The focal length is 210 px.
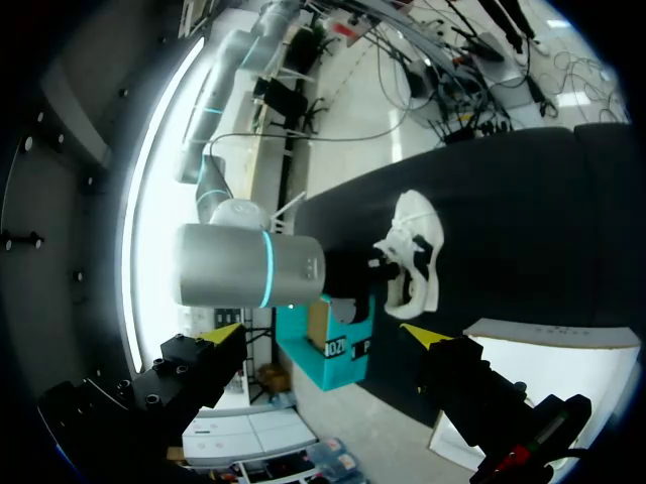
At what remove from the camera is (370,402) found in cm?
148.7

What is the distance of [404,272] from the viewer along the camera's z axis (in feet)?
1.431

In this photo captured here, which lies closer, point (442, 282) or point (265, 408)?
point (442, 282)

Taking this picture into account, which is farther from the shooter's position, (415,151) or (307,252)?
(415,151)

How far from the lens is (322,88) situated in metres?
2.714

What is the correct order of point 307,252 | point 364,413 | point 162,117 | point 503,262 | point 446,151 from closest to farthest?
point 307,252 < point 503,262 < point 446,151 < point 364,413 < point 162,117

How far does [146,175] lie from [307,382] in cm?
375.9

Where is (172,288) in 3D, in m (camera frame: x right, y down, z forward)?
(-0.159, 0.044, 0.181)

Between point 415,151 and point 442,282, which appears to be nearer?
point 442,282

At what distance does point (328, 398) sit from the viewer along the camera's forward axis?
2.002 metres

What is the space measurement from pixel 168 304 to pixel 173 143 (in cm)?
245.0

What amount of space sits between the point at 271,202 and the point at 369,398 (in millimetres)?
3116

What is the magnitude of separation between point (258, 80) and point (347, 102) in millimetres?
1106

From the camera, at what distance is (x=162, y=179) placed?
237.1 cm

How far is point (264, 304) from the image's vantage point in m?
0.239

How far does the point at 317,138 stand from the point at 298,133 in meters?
0.662

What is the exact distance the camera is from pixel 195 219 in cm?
269.1

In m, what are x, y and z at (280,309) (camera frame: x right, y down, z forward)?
(-0.179, 0.256, 0.851)

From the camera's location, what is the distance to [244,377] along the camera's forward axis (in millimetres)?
2659

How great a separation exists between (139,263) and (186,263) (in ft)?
10.776

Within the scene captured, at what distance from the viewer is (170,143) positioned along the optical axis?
7.773 feet

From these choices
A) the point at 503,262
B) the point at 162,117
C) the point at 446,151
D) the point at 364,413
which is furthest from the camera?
the point at 162,117

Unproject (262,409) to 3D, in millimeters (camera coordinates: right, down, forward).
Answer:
(-936, 2526, 2508)
